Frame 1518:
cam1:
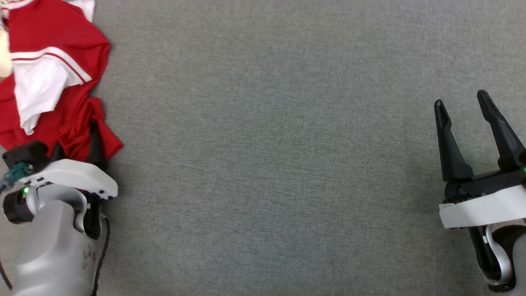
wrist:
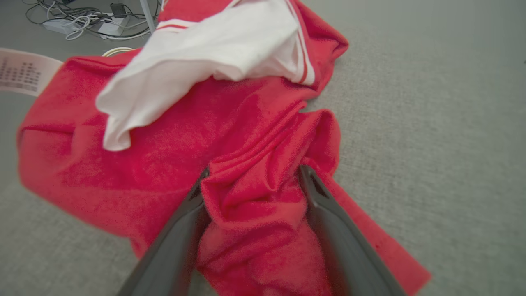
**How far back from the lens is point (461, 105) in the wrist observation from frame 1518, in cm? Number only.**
13.1

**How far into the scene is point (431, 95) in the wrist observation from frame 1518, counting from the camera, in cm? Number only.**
13.7

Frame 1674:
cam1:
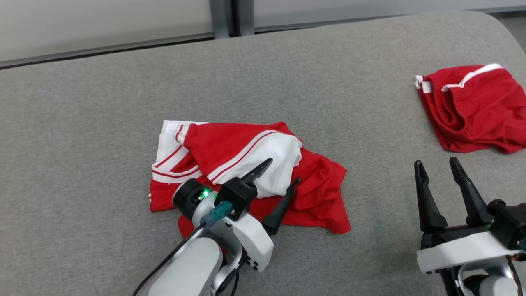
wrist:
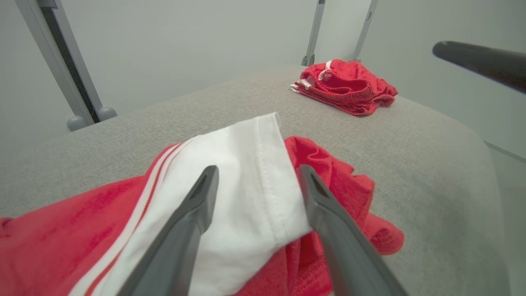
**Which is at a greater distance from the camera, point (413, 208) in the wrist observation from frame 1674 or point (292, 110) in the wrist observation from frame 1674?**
point (292, 110) in the wrist observation from frame 1674

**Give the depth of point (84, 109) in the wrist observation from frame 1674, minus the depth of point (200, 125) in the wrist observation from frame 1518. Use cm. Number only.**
36.6

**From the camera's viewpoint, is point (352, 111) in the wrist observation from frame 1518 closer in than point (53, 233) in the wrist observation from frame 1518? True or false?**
False.

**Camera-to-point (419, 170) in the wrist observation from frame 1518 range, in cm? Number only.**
10.1

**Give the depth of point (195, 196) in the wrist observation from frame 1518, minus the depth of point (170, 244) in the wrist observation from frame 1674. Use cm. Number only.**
2.0

